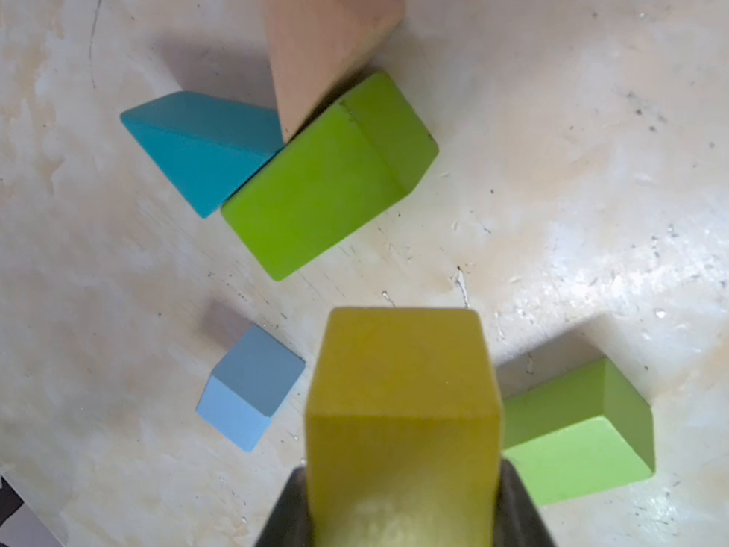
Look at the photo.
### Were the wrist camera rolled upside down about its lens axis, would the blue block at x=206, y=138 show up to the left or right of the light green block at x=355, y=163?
right

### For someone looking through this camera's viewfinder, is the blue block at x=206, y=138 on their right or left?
left

